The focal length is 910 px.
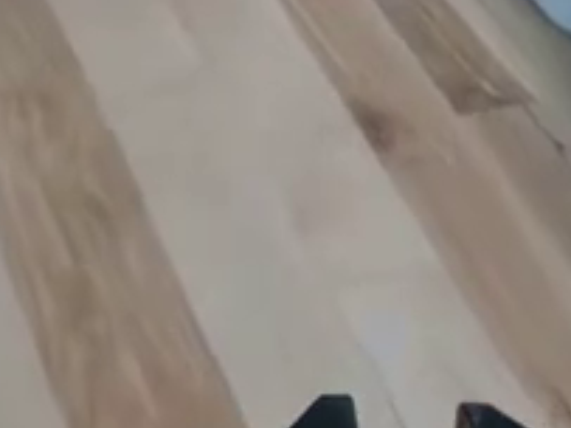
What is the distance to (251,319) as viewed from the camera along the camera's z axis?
0.273m

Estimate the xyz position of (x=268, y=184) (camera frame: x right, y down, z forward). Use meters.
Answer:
(-0.005, -0.009, 0.310)

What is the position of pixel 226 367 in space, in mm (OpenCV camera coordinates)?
(-17, 44, 261)

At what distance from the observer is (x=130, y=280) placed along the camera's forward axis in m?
0.272

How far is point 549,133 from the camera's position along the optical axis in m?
0.361

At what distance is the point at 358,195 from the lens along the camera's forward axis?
0.316m

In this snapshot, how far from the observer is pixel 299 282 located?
285 mm

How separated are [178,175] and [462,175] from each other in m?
0.104

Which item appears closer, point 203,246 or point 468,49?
point 203,246

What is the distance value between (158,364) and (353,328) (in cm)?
6.1

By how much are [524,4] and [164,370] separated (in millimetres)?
254

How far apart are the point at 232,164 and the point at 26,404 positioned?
0.110 metres

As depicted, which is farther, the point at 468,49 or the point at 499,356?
the point at 468,49

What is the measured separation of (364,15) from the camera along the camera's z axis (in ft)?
1.253

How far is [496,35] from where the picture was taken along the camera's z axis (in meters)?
0.394

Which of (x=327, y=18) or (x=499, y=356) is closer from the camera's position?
(x=499, y=356)

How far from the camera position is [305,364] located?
0.267m

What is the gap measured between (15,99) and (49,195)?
1.67 inches

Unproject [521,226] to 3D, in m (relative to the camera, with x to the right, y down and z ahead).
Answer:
(0.084, 0.005, 0.324)

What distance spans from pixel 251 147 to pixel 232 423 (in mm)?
106

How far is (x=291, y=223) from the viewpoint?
0.986 ft
